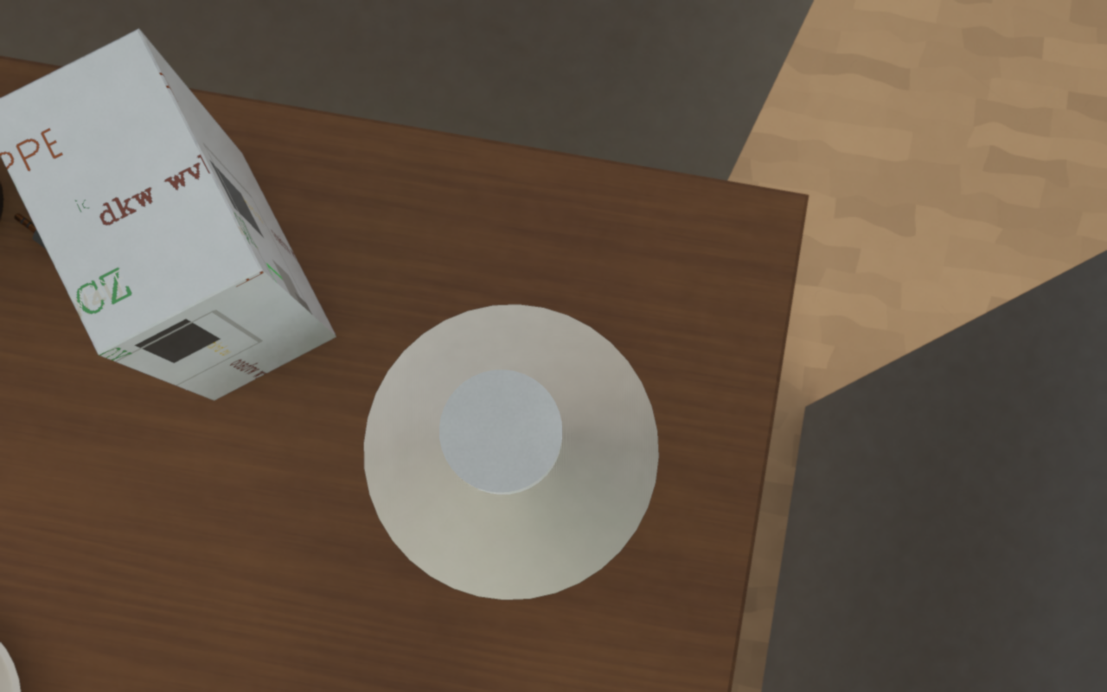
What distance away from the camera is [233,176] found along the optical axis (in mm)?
566

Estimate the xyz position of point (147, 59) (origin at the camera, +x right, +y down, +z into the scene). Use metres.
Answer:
(-0.145, -0.102, 0.504)

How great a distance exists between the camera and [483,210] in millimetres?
669

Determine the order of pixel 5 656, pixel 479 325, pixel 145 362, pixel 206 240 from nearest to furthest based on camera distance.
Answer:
pixel 479 325 < pixel 206 240 < pixel 145 362 < pixel 5 656

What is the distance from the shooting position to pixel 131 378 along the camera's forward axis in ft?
2.16

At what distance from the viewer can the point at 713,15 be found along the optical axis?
0.93 m

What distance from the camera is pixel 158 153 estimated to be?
50.0 cm

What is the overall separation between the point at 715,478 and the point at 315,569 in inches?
7.43

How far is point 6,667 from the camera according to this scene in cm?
62.5

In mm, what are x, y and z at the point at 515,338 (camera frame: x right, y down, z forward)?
(-11, -2, 399)

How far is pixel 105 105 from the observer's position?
19.76 inches

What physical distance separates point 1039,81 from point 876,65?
0.617ft

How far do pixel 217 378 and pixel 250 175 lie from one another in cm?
10.1

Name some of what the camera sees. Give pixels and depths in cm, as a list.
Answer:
- bottle (511,451): 34.3 cm

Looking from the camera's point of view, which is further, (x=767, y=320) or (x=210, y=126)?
(x=767, y=320)

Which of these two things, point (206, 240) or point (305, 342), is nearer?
point (206, 240)

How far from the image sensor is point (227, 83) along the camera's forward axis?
1302 mm

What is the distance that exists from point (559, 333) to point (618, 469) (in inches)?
1.73
